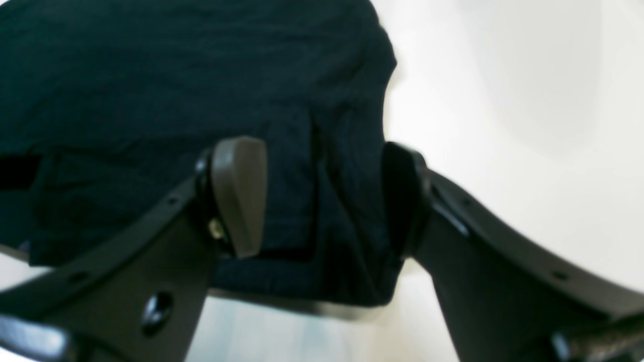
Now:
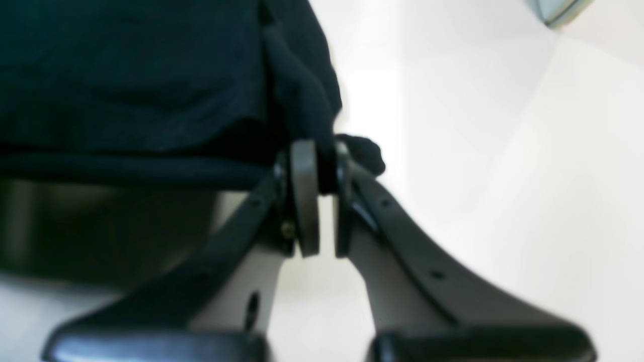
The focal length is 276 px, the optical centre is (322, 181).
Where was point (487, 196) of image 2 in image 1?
[601, 123]
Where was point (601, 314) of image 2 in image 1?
out of view
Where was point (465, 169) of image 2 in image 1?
[564, 98]
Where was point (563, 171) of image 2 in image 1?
out of view
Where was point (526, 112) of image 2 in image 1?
[617, 41]
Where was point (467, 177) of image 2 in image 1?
[569, 106]
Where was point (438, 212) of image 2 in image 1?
[545, 143]
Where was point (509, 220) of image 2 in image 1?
[637, 145]
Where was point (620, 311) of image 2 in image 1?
out of view
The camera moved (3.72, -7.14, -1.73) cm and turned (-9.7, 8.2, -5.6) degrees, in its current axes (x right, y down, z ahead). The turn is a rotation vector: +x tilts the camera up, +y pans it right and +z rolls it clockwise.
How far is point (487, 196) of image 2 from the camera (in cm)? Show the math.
In image 1: (601, 123)
Lens distortion: small
Corrected for the turn = (601, 123) rotated by (9.7, -8.2, 5.6) degrees = (545, 107)
Parallax in y = 107 − 196 = -89 px
Pixels from centre = 107 − 181 = -74 px
Depth = (focal length × move down − pixels from centre × move ahead) / parallax = (276 × (-7.14) − (-74) × (-1.73)) / (-89) = (-1970.64 − 128.02) / (-89) = -2098.66 / (-89) = 23.6 cm
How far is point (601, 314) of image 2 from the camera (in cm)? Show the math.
In image 1: out of view, so can't triangulate
Depth by eye ≈ 22.1 cm
